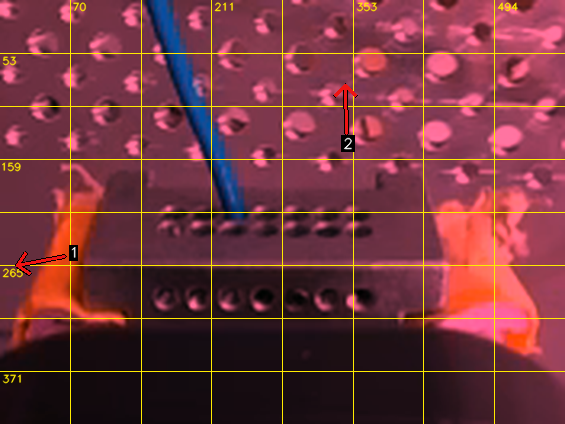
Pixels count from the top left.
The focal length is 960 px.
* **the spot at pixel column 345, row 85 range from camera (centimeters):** 28.5
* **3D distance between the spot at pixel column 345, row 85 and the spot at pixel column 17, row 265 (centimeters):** 12.3
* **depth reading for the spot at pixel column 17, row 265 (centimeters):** 31.6
